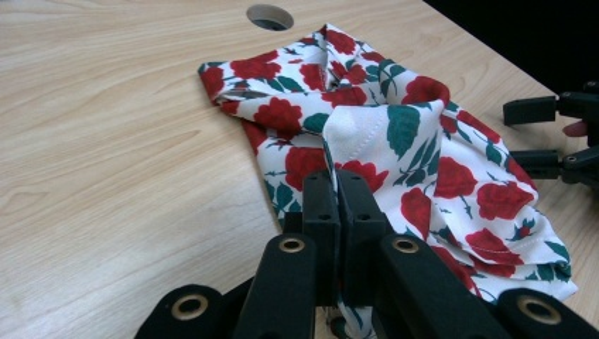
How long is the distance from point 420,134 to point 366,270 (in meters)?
0.10

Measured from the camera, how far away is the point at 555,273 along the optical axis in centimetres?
17.3

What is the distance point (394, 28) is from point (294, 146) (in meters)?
0.25

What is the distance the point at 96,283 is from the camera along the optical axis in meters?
0.14

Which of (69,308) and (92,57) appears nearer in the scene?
(69,308)

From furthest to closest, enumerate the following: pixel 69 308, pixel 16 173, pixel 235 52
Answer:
pixel 235 52, pixel 16 173, pixel 69 308

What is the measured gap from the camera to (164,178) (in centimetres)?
18.4

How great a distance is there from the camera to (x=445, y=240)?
0.593 ft

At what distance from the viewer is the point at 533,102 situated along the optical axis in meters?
0.28

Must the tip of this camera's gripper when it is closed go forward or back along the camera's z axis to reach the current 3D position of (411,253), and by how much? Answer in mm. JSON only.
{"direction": "back", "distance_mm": 46}

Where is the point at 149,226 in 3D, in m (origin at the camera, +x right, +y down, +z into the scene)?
(-0.082, 0.031, 0.165)

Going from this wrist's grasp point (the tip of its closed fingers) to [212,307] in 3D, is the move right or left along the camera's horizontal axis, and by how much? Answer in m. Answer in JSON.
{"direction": "left", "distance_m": 0.025}

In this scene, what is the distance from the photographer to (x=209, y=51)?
263 mm

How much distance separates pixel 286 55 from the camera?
275 mm

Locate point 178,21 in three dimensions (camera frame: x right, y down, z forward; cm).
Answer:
(-11.0, -13.5, 27.7)

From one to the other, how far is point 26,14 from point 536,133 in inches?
18.35

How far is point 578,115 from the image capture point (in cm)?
26.3

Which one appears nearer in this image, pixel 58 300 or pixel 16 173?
pixel 58 300

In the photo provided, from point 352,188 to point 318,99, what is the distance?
0.417 feet

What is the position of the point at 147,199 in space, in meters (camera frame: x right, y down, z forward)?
(-0.087, 0.017, 0.174)

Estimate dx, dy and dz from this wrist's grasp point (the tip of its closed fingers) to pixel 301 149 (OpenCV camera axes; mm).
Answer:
(-8, -21, 83)

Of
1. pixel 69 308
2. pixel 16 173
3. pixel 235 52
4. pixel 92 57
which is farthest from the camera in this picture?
pixel 235 52

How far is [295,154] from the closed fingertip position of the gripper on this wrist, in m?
0.08

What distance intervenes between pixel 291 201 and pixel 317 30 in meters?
0.22

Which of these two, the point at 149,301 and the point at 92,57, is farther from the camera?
the point at 92,57

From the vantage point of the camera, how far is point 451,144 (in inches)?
8.29

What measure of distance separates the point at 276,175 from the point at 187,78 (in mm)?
114
